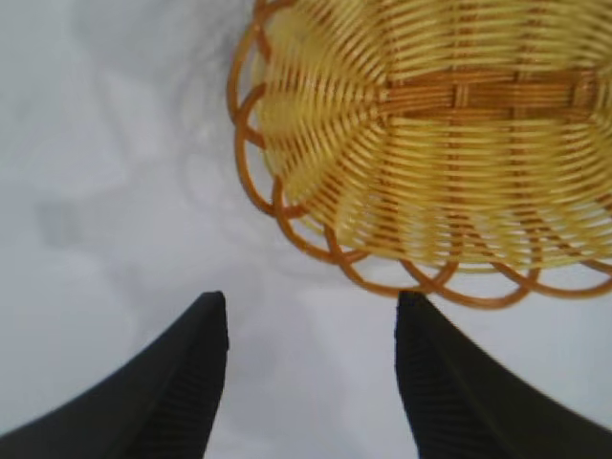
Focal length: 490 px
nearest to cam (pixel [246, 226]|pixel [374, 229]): pixel [374, 229]
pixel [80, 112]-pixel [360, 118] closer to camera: pixel [360, 118]
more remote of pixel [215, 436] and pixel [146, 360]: pixel [215, 436]
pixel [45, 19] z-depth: 19.9 centimeters
